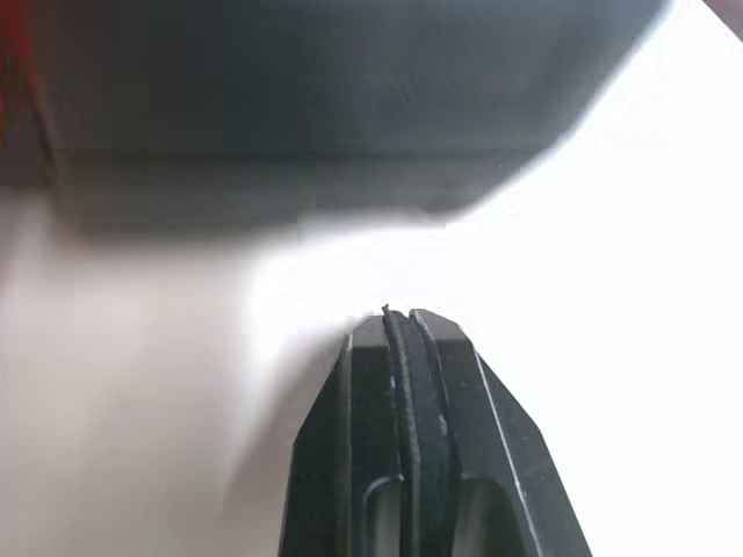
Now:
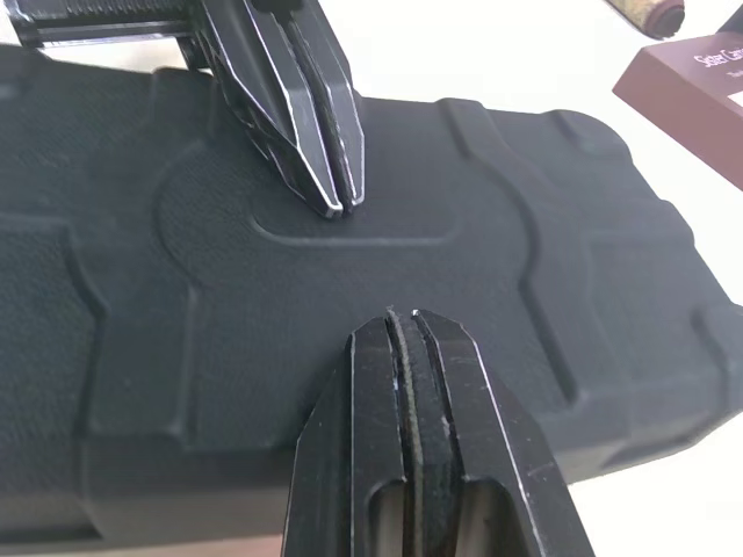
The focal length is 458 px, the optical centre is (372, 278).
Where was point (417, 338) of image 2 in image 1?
on the gripper
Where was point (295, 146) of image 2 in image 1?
out of view
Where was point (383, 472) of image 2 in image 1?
on the gripper
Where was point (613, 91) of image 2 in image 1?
out of view
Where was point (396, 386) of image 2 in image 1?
on the gripper
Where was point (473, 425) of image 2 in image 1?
on the gripper
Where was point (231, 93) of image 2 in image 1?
out of view
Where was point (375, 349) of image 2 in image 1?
on the gripper
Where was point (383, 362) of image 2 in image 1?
on the gripper
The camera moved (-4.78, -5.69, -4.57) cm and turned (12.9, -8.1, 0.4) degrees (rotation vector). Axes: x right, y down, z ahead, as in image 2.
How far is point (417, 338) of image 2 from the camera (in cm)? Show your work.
In image 1: it moves with the camera, so can't triangulate
Depth ≈ 7.8 cm
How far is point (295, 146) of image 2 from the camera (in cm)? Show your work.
In image 1: out of view, so can't triangulate
Depth ≈ 11.4 cm
